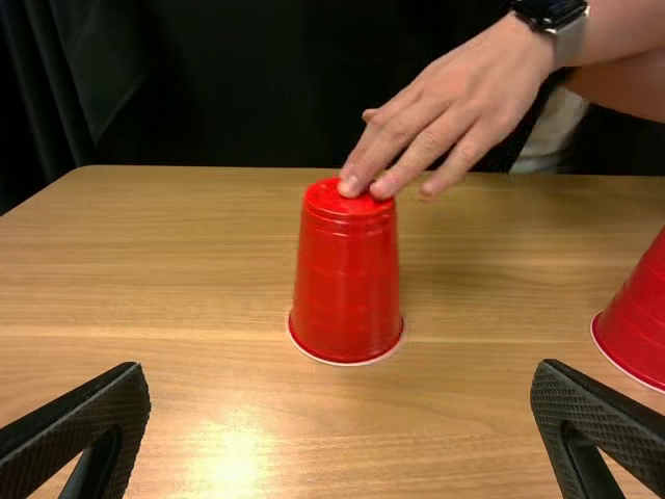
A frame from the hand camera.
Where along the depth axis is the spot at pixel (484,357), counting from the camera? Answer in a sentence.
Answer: The camera sees the spot at pixel (484,357) at a depth of 303 millimetres.
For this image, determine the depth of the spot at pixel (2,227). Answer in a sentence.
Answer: From the look of it, the spot at pixel (2,227) is 450 millimetres from the camera.
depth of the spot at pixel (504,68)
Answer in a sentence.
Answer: The spot at pixel (504,68) has a depth from the camera of 265 millimetres.
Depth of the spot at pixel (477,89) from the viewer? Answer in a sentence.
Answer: The spot at pixel (477,89) sits 259 millimetres from the camera.
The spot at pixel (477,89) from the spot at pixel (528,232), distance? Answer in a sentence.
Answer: The direct distance between the spot at pixel (477,89) and the spot at pixel (528,232) works out to 254 millimetres.
